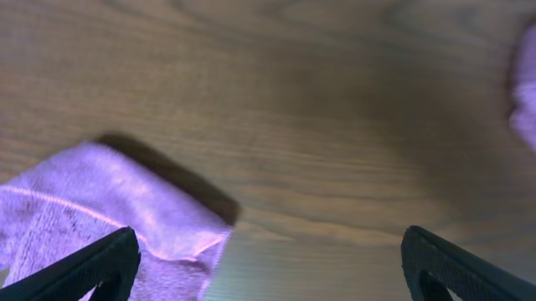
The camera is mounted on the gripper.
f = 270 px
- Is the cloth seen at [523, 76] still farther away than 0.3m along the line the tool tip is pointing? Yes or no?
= no
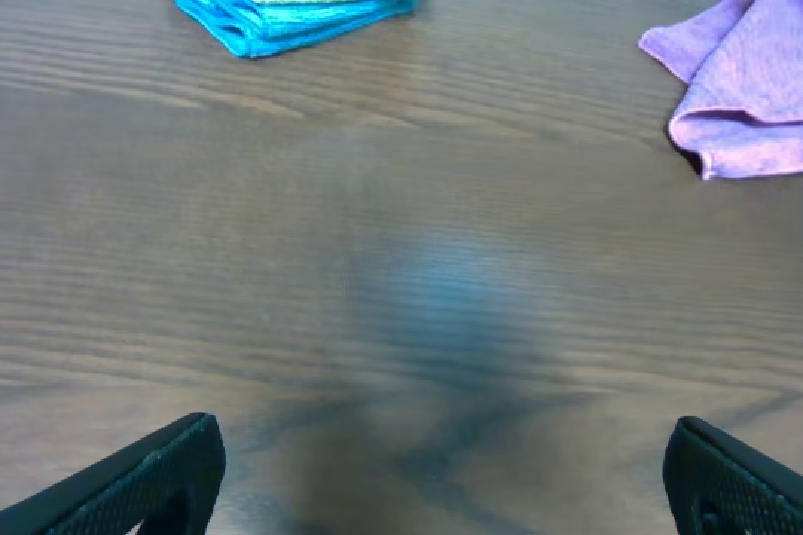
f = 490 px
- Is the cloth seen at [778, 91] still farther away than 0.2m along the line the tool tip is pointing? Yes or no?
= yes
